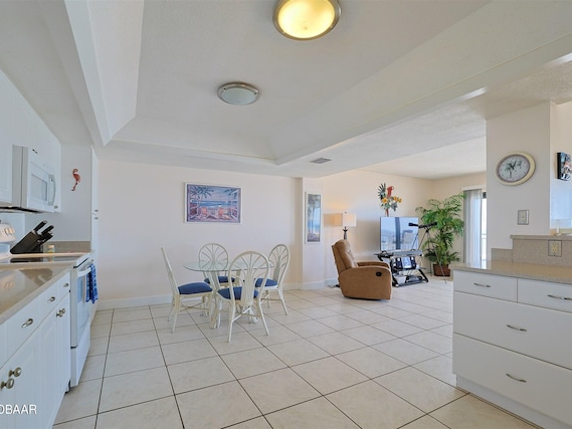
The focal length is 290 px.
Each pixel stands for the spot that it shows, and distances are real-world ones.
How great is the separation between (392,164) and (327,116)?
134 inches

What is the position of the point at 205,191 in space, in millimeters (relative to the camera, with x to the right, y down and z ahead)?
(-1328, -380, 4688)

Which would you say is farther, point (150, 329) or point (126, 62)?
point (150, 329)

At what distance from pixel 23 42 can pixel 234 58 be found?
1.27 m

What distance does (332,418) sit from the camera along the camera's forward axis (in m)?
1.84

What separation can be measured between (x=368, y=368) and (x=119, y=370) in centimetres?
210

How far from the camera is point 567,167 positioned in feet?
8.44

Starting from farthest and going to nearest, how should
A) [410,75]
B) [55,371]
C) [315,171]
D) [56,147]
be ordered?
[315,171] > [56,147] > [410,75] > [55,371]

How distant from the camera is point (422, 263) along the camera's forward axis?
7.69m

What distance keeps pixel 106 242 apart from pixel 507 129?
16.1 ft

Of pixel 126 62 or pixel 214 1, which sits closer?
pixel 214 1

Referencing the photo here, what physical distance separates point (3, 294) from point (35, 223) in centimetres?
239

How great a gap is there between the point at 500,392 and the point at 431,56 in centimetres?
237

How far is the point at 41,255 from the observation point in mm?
2437

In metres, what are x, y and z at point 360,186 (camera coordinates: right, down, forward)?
(1.72, -0.65, 6.73)

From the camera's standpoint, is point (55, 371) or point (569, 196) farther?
point (569, 196)

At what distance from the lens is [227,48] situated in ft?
6.88

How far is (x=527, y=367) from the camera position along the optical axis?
5.93ft

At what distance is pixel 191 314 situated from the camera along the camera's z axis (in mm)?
3876

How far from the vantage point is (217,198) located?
15.7 feet

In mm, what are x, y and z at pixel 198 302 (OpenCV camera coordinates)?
(-1377, 1387, 4467)

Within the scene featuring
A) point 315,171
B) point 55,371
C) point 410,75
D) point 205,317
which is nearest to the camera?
point 55,371

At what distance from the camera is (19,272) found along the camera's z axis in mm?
1697
